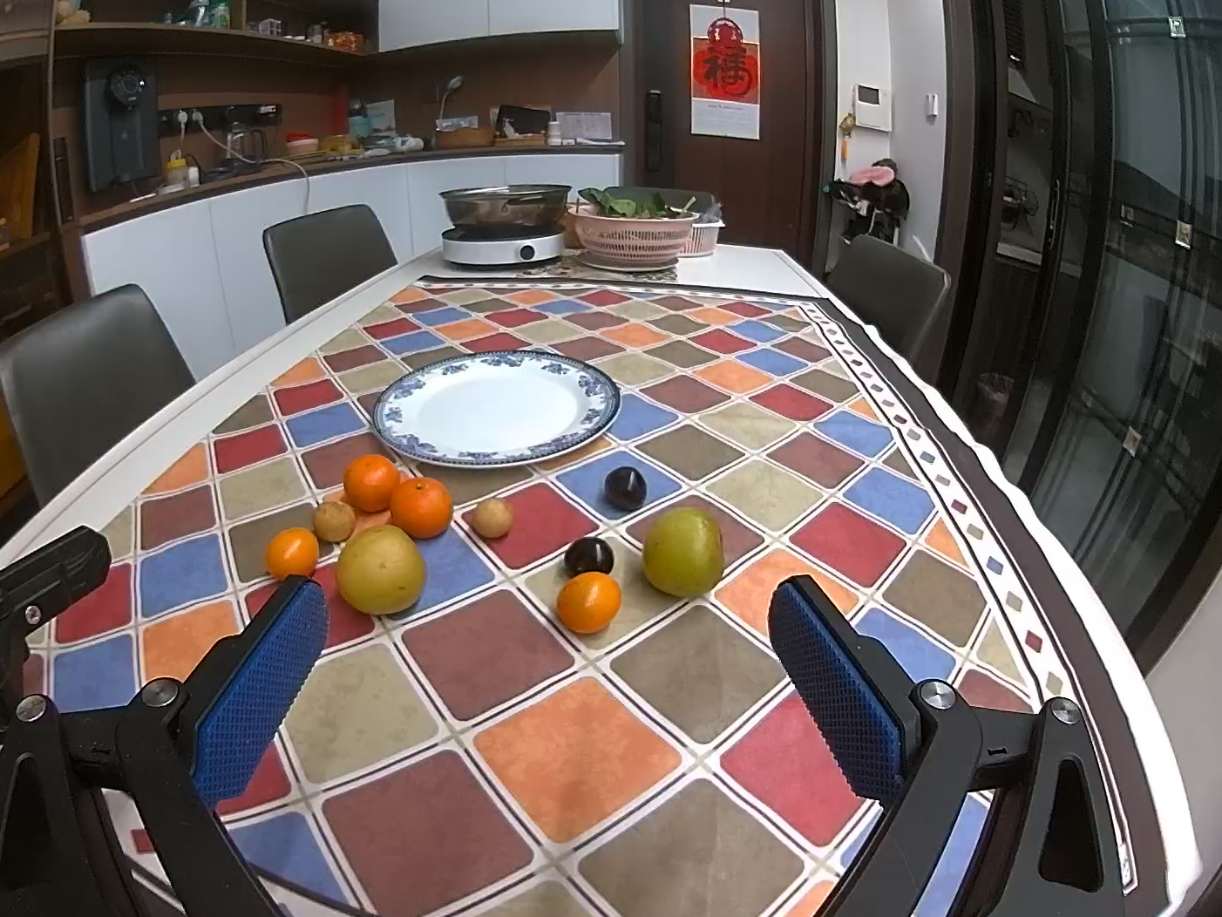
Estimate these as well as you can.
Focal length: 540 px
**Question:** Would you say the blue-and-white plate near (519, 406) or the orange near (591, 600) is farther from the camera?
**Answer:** The blue-and-white plate is farther.

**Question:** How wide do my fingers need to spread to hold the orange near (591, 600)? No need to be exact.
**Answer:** 29 millimeters, roughly.

